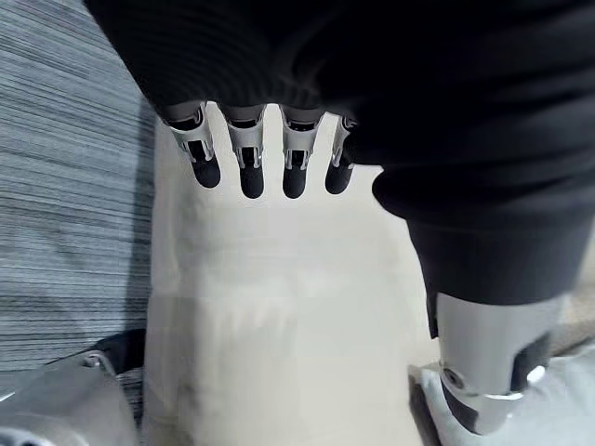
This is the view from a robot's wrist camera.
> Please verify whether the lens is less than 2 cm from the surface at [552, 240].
No
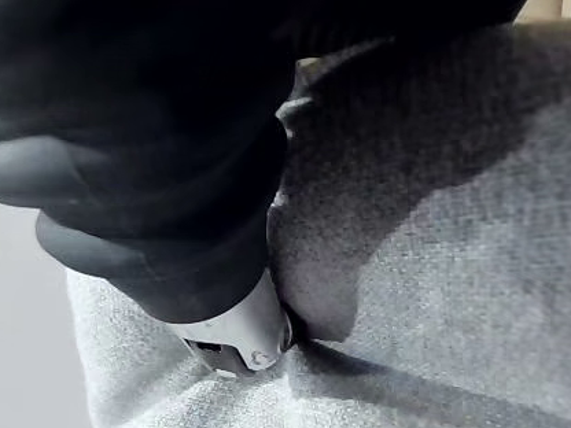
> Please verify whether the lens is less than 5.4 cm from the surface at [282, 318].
No
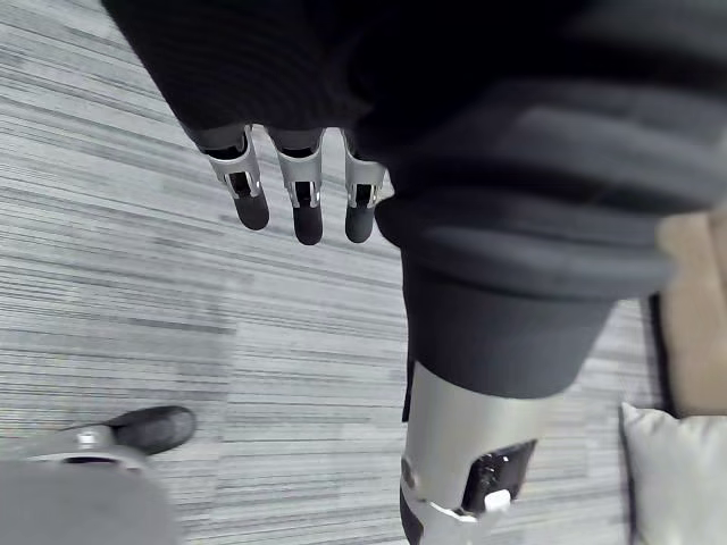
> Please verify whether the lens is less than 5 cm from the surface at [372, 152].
No
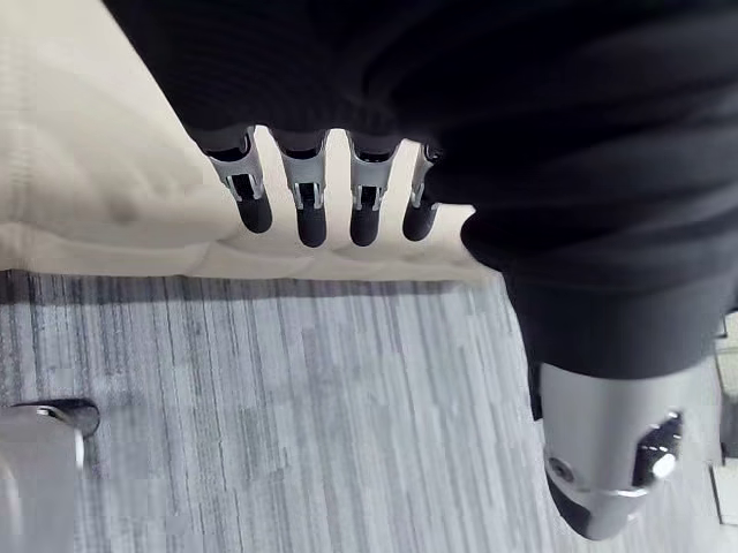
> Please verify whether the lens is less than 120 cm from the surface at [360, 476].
Yes
